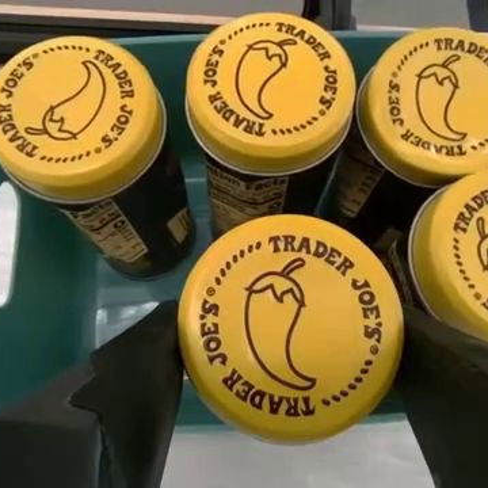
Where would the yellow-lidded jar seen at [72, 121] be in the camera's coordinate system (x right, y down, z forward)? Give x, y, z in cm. [-4.8, -3.4, 12.0]
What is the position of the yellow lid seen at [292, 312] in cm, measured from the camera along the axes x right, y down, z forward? [0.9, 1.4, 8.9]
